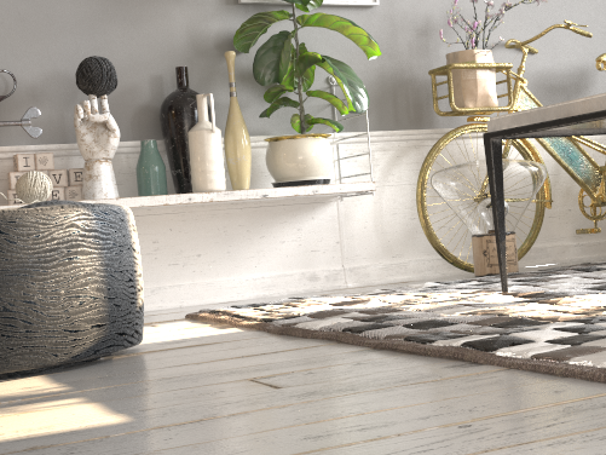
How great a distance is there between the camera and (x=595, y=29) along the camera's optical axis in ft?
15.3

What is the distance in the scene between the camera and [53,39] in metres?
3.73

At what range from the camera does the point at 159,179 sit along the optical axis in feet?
12.0

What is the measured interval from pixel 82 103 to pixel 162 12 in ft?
1.77

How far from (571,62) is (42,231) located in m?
3.03

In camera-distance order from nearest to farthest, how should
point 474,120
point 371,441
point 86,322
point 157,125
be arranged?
point 371,441
point 86,322
point 157,125
point 474,120

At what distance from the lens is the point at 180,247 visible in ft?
12.7

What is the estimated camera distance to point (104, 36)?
12.5 feet

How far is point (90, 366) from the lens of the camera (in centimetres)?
229

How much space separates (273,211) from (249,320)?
46.1 inches

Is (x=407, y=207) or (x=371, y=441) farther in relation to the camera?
(x=407, y=207)

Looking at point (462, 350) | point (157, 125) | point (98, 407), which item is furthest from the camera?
point (157, 125)

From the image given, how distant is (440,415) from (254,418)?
10.7 inches

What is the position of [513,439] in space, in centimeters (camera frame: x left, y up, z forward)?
(-24, -24, 119)

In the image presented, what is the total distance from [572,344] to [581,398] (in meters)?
0.40

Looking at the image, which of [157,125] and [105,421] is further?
[157,125]

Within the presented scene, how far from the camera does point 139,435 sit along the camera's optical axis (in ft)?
4.76

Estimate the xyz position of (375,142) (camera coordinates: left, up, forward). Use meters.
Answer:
(-0.29, 0.34, 4.20)

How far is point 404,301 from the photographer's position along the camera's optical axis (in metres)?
3.00

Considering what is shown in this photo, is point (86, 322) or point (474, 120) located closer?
point (86, 322)

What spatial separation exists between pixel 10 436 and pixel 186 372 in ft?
1.78

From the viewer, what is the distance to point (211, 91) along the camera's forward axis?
3.95m

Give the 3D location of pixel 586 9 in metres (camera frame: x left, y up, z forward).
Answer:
(-1.25, 0.97, 4.64)
